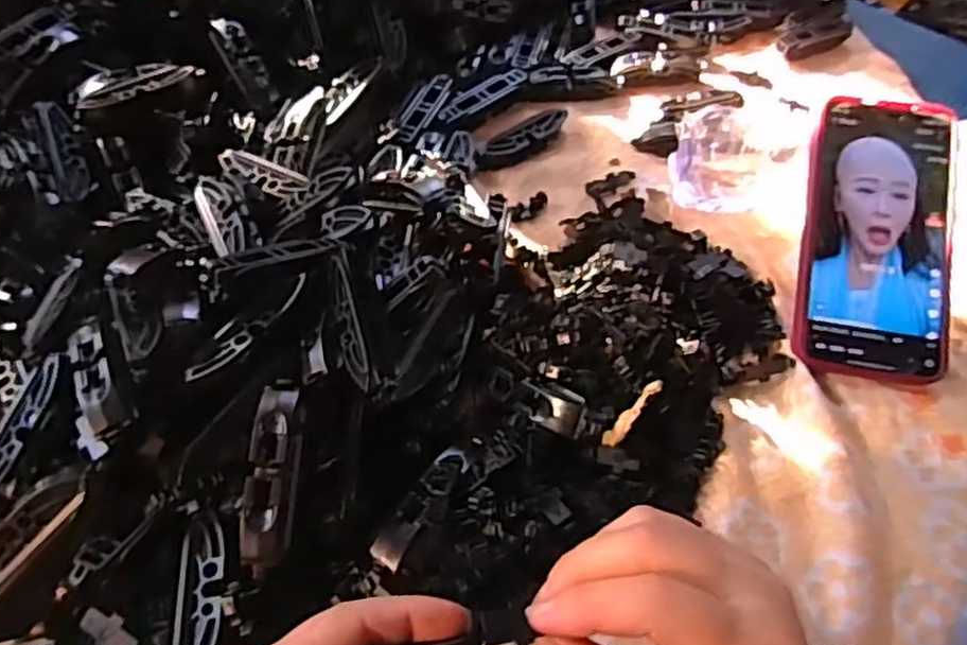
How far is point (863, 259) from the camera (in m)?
0.396
